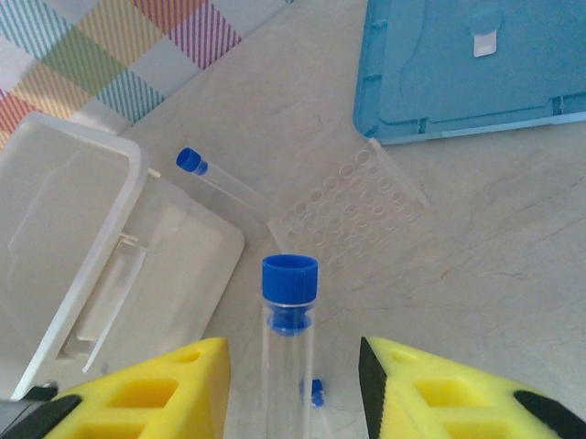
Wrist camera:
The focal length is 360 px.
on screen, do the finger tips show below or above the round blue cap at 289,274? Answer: Below.
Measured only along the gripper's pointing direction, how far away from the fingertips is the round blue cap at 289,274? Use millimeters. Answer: 10 millimeters.
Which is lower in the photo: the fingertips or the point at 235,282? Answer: The fingertips.
